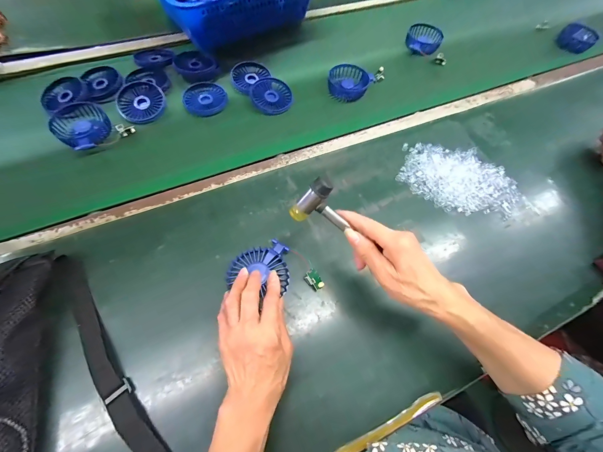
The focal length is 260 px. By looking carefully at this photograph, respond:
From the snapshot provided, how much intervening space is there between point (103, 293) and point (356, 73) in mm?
620

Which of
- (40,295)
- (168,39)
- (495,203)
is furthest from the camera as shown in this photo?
(168,39)

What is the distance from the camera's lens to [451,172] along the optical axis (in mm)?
472

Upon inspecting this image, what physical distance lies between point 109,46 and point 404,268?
772mm

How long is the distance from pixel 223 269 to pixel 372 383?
252mm

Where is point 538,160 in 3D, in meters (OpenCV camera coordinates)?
(0.492, -0.137, 0.542)

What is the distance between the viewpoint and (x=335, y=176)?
1.517 feet

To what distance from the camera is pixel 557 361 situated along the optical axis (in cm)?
26.4

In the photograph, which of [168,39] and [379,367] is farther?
[168,39]

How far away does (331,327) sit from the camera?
0.363 meters

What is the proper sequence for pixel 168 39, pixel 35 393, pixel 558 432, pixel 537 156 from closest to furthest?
1. pixel 558 432
2. pixel 35 393
3. pixel 537 156
4. pixel 168 39

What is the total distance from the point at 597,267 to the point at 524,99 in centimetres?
40.2

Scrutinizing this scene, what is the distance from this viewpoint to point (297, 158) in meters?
0.481

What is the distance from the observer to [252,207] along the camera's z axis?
1.408ft

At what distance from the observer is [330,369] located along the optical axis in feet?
1.124

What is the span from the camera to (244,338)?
28.9cm

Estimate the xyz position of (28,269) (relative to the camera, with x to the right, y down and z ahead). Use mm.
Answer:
(-343, 55, 328)

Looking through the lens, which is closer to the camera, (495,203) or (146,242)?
(146,242)

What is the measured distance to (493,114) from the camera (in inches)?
22.19

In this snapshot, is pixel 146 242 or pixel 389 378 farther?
pixel 146 242

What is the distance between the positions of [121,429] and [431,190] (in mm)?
548

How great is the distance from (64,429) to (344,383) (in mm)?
326

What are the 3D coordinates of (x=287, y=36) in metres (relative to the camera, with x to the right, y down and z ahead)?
(-0.037, -0.512, 0.707)
